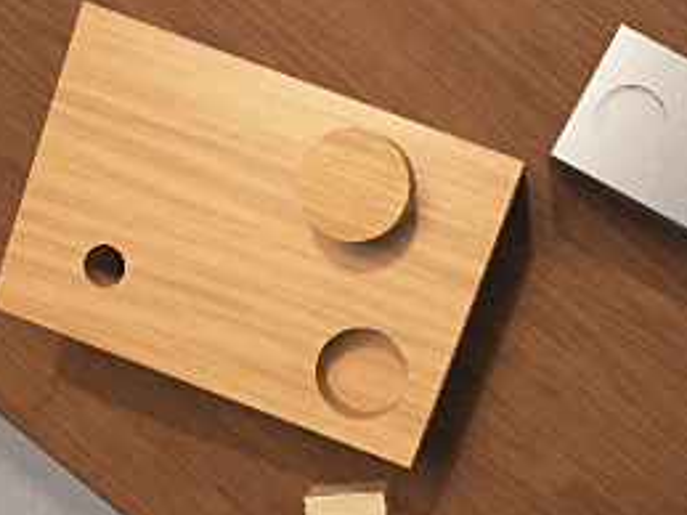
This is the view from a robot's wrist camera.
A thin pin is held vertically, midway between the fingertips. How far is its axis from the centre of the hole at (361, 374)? 5.1 centimeters
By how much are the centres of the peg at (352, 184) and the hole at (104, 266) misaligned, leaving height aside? 10.6 centimeters
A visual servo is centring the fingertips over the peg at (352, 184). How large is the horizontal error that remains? 7.5 centimeters
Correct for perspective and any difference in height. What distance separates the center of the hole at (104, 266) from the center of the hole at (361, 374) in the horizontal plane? 10.8 centimeters
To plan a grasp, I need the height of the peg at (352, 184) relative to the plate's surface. 2.4 centimeters
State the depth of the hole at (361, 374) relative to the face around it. 1.9 centimeters
